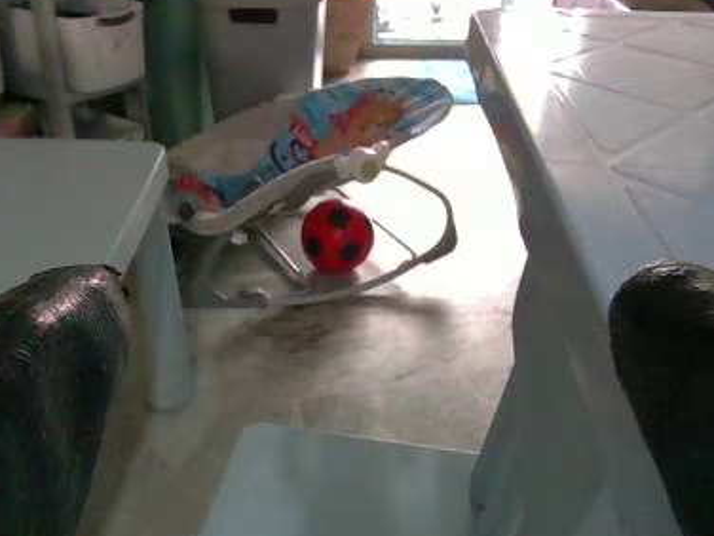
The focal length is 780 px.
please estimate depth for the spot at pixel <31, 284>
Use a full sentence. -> In camera coordinates, the spot at pixel <31, 284> has a depth of 88 millimeters.
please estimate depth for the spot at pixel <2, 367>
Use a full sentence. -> In camera coordinates, the spot at pixel <2, 367> has a depth of 69 millimeters.
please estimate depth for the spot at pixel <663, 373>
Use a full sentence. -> In camera coordinates, the spot at pixel <663, 373> has a depth of 89 millimeters.
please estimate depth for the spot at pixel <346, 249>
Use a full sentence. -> In camera coordinates, the spot at pixel <346, 249> has a depth of 1475 millimeters.
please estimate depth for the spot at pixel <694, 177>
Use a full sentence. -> In camera coordinates, the spot at pixel <694, 177> has a depth of 343 millimeters.
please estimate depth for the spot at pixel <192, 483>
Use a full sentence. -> In camera coordinates, the spot at pixel <192, 483> has a depth of 1084 millimeters.
